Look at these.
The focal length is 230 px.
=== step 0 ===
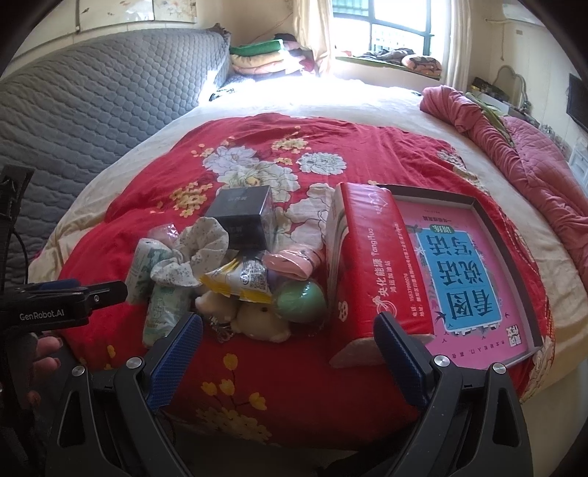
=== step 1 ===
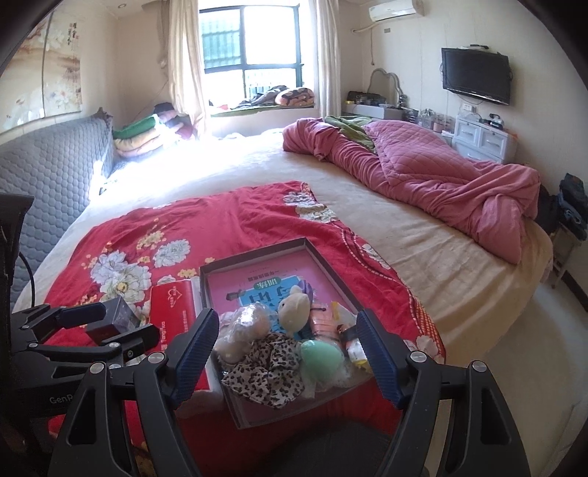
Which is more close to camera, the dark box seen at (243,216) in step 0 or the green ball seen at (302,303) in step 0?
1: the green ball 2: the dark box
1
